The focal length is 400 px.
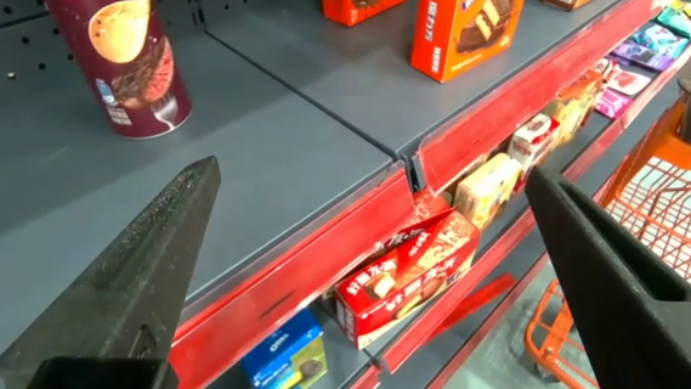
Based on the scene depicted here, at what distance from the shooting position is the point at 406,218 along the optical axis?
0.290 metres

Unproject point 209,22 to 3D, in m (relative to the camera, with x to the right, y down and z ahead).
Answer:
(-0.145, -0.182, 0.424)

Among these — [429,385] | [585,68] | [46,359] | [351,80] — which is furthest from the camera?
[429,385]

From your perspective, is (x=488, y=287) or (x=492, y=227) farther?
(x=488, y=287)

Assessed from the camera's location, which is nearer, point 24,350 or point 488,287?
point 24,350

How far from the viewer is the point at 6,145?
1.000 feet

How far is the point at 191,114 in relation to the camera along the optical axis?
0.327m

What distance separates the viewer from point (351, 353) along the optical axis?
590mm

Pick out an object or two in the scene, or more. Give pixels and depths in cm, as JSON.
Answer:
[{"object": "shelf", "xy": [281, 131], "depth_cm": 31.1}]

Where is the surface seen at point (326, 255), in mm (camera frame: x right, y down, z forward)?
(-13, 39, 255)

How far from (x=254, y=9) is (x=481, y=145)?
298 mm

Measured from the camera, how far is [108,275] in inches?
3.17

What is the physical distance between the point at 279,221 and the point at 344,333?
0.407 meters

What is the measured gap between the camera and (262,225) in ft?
0.817

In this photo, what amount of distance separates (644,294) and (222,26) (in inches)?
17.49

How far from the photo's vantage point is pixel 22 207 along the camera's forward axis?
263 mm

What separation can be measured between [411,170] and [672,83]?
4.042ft

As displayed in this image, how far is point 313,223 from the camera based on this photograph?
0.818 feet
